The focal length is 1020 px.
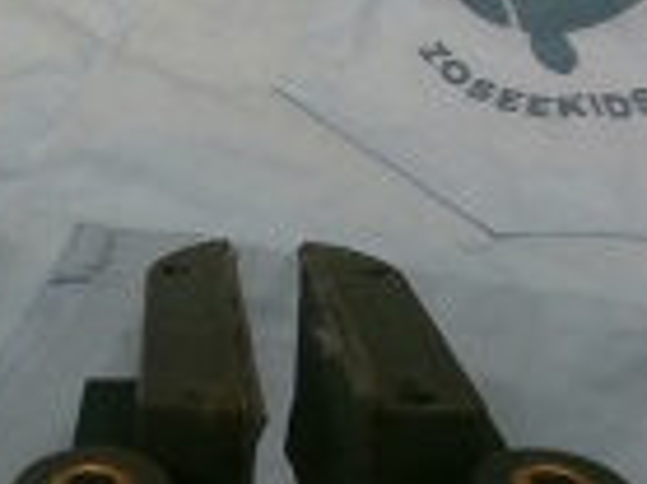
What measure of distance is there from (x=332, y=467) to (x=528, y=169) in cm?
9.7

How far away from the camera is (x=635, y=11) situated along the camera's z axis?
195 millimetres

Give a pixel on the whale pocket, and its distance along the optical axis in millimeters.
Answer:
(560, 72), 186 millimeters

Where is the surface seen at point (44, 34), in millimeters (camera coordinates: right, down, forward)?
(-51, -38, 179)

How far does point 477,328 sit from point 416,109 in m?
0.045

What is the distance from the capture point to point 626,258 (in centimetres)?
16.7

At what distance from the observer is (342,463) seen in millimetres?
85

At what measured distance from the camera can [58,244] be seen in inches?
6.21

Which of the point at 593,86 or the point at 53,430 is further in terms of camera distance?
the point at 593,86

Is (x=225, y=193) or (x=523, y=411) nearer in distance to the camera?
(x=523, y=411)

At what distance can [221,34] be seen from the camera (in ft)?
0.601

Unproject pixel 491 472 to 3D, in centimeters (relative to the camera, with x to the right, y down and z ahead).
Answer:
(1.2, 1.7, 7.5)

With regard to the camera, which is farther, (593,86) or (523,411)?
(593,86)

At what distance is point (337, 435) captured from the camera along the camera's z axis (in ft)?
0.287

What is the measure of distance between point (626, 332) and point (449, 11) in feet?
0.234

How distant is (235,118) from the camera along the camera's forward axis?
0.174 m

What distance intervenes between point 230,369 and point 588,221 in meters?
0.100

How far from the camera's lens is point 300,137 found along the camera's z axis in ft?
0.568
